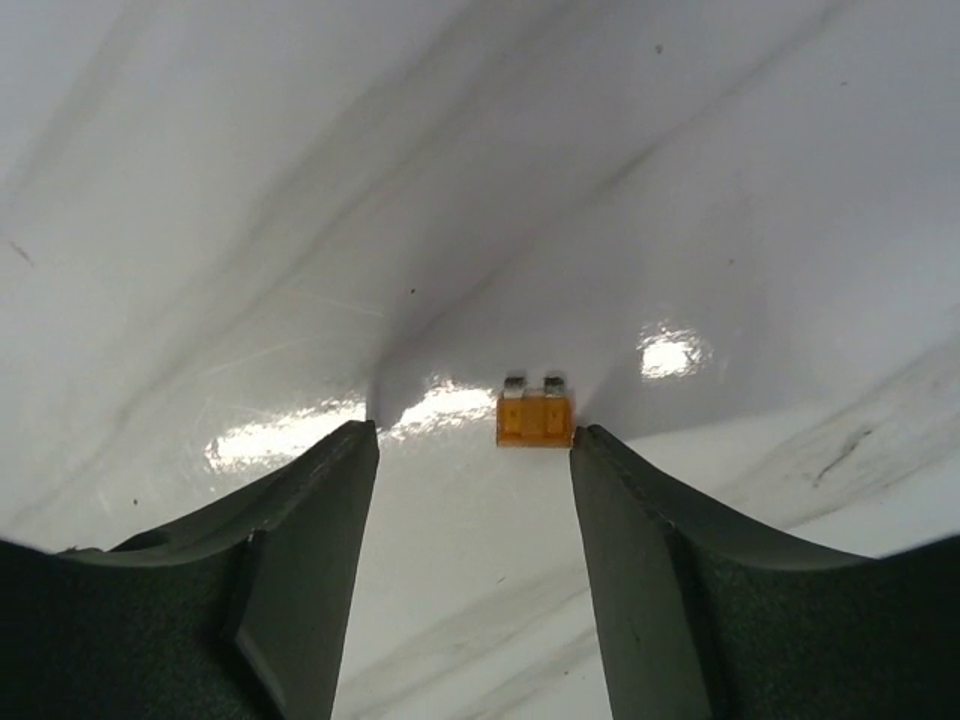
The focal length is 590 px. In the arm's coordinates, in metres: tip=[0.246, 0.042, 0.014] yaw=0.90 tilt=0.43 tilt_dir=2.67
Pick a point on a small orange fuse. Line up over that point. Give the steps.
Small orange fuse: pixel (534, 419)
Spot straight below the gripper: (464, 424)
Error right in the picture ≈ 0.018 m
Error up in the picture ≈ 0.004 m
Picture right, in the arm's axes = (cos(yaw), sin(yaw)) = (cos(0.90), sin(0.90)) = (0.622, 0.783)
Picture up, in the arm's axes = (-sin(yaw), cos(yaw)) = (-0.783, 0.622)
Move = error right × picture right + error up × picture up = 0.018 × (0.622, 0.783) + 0.004 × (-0.783, 0.622) = (0.008, 0.017) m
Target = tip + move = (0.246, 0.042) + (0.008, 0.017) = (0.254, 0.059) m
Distance to move = √(0.008² + 0.017²) = 0.019 m
Lined up before moving (within 0.02 m)? 0.019 < 0.02, so yes
